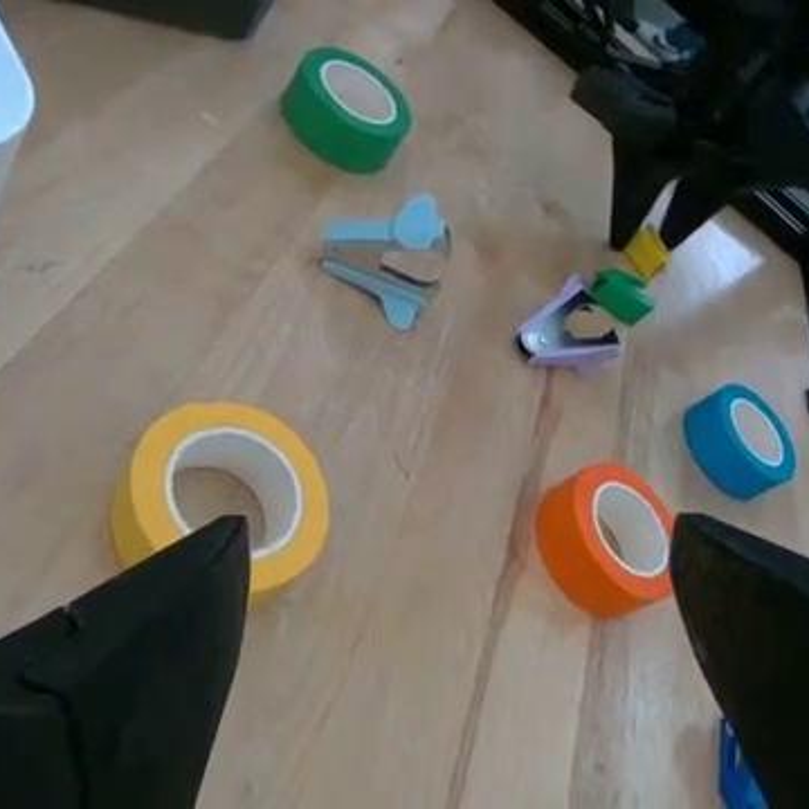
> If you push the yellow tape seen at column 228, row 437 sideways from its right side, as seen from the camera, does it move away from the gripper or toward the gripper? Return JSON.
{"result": "away from the gripper"}
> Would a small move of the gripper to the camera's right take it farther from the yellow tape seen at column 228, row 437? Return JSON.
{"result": "yes"}
